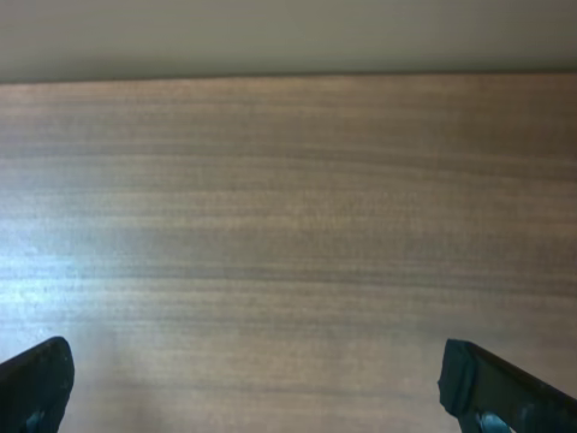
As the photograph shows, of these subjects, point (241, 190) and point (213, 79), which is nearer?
point (241, 190)

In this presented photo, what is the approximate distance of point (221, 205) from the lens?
403mm

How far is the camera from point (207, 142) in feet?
1.387

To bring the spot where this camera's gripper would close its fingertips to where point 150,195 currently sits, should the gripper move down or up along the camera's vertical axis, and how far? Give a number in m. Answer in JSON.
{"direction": "up", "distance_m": 0.057}

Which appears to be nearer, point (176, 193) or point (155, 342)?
point (155, 342)

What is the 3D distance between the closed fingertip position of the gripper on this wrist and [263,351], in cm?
28.4

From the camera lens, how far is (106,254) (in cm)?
38.5

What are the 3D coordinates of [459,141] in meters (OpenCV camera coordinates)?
(0.183, -0.081, 0.430)

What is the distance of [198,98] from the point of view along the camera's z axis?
17.26 inches

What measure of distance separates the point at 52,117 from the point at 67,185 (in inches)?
3.54

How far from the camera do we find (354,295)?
14.96 inches

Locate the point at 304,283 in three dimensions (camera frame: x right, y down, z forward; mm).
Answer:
(15, 65, 382)

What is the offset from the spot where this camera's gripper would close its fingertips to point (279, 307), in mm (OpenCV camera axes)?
(-3, 52, 280)

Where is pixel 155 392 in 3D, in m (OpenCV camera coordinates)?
(-0.122, 0.162, 0.350)

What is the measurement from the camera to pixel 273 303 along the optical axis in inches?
14.78

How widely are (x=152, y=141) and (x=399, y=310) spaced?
0.312m

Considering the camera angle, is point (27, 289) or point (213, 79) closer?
point (27, 289)

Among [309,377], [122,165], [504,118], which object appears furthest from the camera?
[504,118]

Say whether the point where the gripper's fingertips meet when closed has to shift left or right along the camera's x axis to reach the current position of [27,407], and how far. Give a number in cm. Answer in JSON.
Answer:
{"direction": "left", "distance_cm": 4.6}

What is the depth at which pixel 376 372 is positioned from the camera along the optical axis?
0.361 meters

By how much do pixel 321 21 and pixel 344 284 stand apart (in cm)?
26.0

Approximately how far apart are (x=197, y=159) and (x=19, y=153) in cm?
20.2

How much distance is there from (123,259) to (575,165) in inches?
18.84

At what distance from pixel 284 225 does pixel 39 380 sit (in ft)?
1.067

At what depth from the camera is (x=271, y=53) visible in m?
0.427

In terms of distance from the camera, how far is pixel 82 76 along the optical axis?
44.6 centimetres

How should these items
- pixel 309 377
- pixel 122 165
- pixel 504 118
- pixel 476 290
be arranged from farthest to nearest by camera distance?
pixel 504 118, pixel 122 165, pixel 476 290, pixel 309 377
